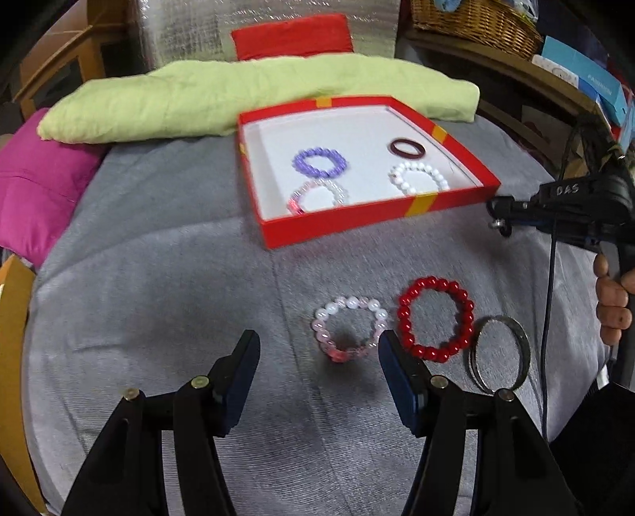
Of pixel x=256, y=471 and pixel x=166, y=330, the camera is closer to pixel x=256, y=471.
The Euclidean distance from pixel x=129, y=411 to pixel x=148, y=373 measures 97 millimetres.
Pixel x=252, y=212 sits 217 millimetres from the camera.
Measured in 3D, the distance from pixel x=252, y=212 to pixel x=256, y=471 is 206 millimetres.
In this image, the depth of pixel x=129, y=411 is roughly 51 millimetres.
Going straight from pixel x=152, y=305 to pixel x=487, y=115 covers 1104 millimetres.
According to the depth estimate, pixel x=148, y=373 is 127 millimetres from the camera.
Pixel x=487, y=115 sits 614 millimetres from the camera.
